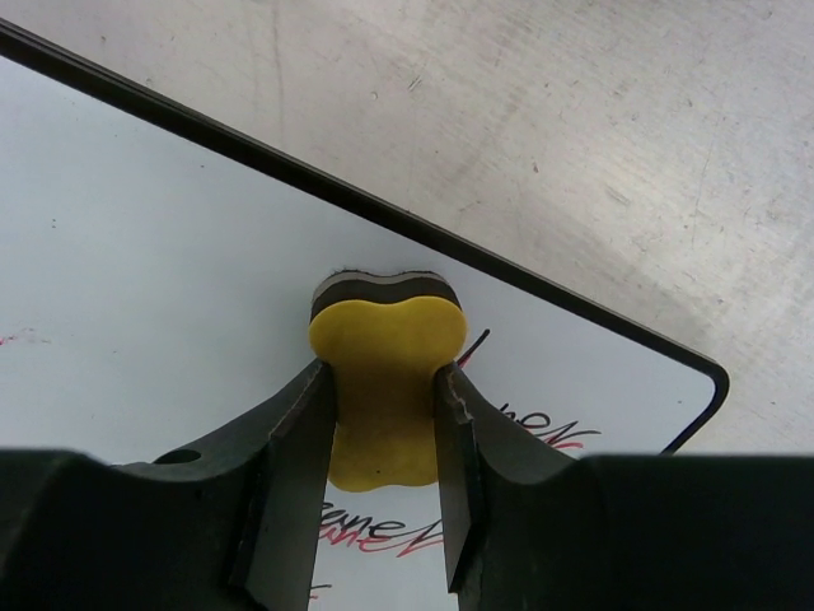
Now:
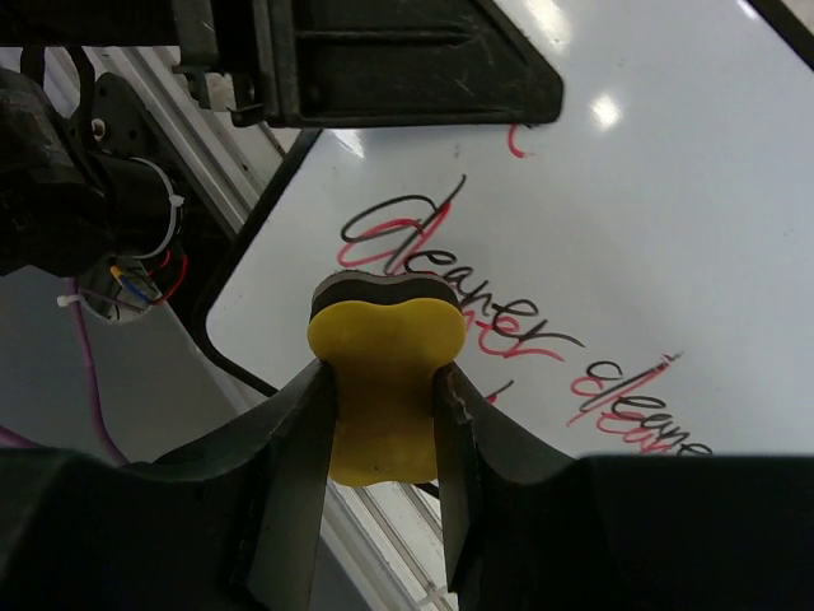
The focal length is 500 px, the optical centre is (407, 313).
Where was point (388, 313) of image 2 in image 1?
moved
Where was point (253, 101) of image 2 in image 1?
moved
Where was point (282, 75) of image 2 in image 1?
moved
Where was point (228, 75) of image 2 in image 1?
out of view
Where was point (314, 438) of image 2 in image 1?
on the gripper
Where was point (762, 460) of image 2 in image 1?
on the gripper
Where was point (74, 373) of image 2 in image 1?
out of view
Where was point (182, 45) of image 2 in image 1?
moved
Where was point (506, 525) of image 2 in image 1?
on the gripper
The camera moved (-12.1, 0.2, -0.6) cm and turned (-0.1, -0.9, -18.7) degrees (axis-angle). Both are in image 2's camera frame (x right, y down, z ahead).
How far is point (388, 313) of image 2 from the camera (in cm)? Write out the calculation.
In image 1: it moved, so can't triangulate
Depth ≈ 12.2 cm
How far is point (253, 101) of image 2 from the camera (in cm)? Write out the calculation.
In image 1: it moved, so can't triangulate
Depth ≈ 13.5 cm
